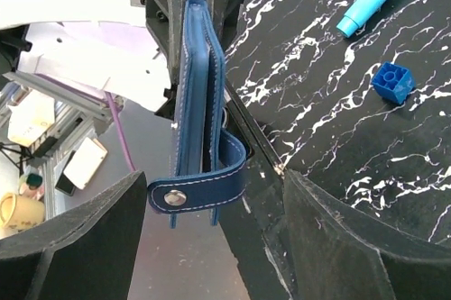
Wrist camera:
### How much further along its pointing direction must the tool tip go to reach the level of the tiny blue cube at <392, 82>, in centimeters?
24.2 centimeters

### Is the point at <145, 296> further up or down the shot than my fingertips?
Down

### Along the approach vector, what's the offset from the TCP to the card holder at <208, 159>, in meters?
0.012 meters

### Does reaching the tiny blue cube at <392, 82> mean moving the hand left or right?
Right

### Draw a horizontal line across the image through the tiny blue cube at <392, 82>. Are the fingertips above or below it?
Below

